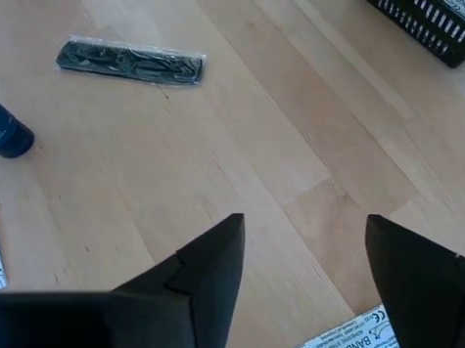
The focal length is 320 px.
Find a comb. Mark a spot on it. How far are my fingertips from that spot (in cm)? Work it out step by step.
Where the fingertips would meet: at (309, 228), depth ≈ 10.9 cm
Comb: at (150, 64), depth ≈ 27.7 cm
Forward = object depth - fingertip depth = 27.7 - 10.9 = 16.8 cm
Right of the fingertips ≈ -12.2 cm
Down from the fingertips ≈ -11.5 cm
Total distance = √(forward² + right² + down²) = √(16.8² + (-12.2)² + (-11.5)²) = 23.7 cm
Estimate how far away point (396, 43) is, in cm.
29.5
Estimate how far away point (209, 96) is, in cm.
26.7
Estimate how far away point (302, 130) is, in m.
0.256
